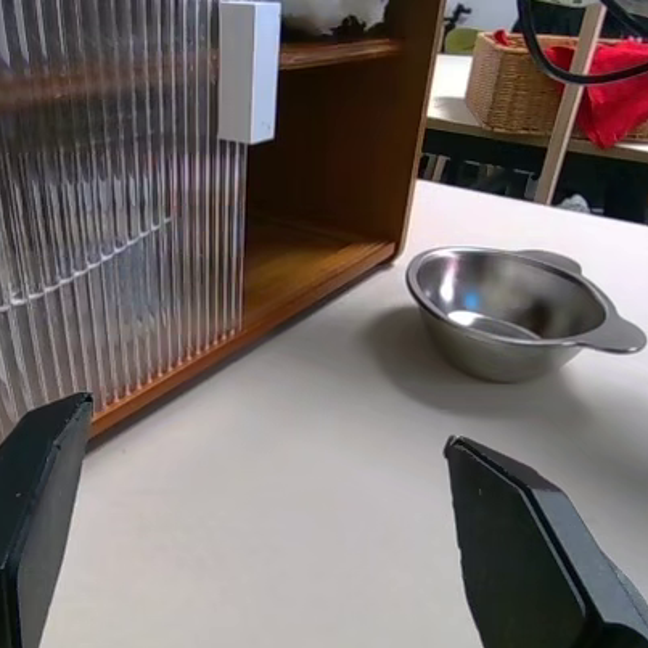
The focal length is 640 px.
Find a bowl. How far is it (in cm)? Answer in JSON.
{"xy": [508, 314], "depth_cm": 41.9}
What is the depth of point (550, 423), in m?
0.34
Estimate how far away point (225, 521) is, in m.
0.27
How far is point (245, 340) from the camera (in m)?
0.38
